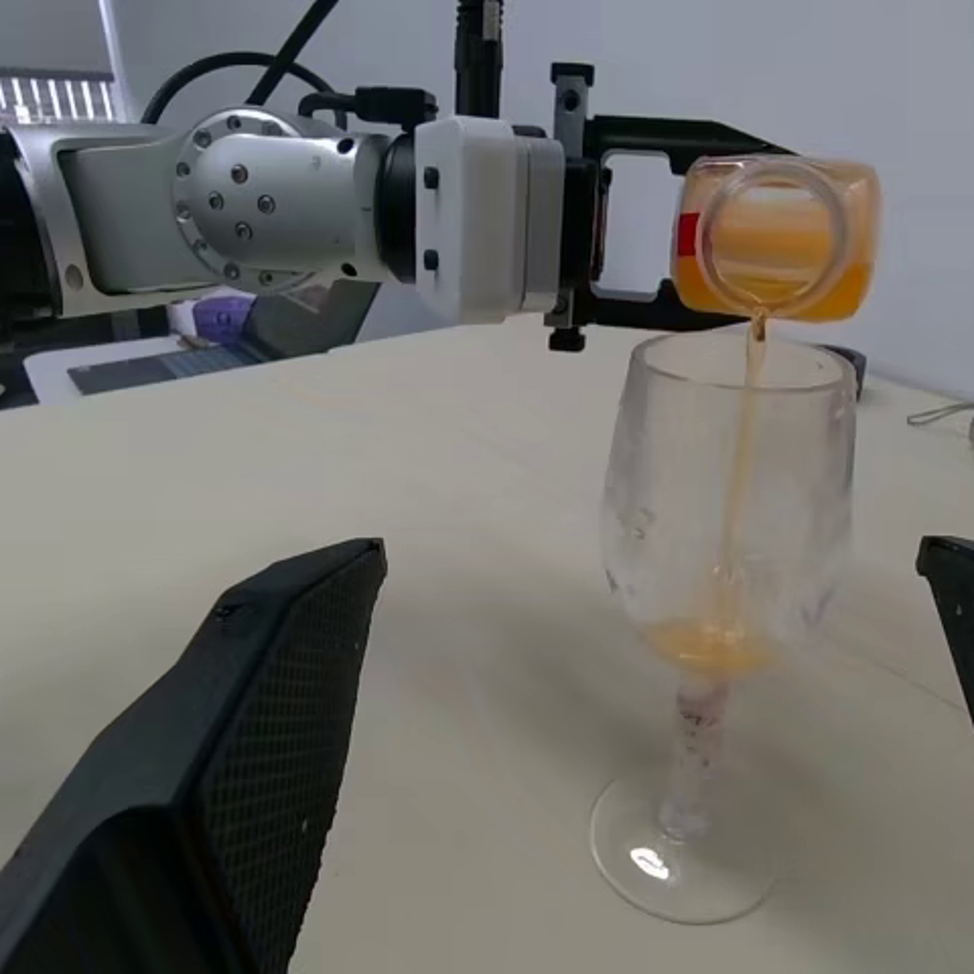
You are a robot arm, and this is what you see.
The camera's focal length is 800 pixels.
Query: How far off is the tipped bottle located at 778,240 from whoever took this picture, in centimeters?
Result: Close to 20.0 cm.
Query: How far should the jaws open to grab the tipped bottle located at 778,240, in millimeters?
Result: About 51 mm.
